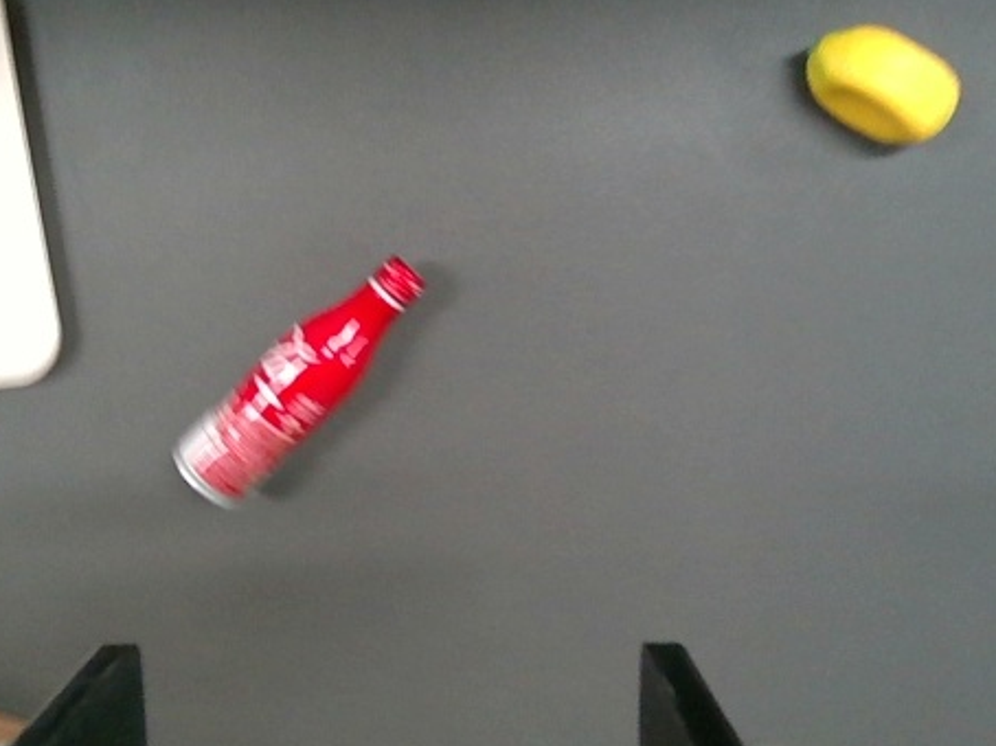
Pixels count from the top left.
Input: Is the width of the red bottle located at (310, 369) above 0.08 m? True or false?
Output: False
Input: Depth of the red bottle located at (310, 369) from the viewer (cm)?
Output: ~49.6 cm
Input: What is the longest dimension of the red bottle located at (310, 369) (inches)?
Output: ~7.3 in
